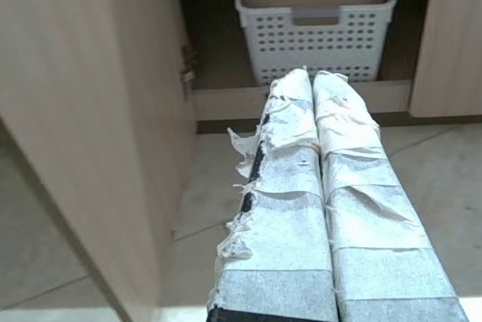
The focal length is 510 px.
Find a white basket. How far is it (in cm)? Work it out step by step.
Position in the image: (314, 39)
Edges: (247, 47), (394, 7)
Size in the image = sqrt((394 - 247)^2 + (47 - 7)^2) = 152 px
True size ≈ 24.9 cm
Distance from the camera = focal length * true size / size in the image = 510 * 24.9 / 152 = 83.5 cm
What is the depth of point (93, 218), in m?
0.512
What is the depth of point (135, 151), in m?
0.635
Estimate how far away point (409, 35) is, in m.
0.973
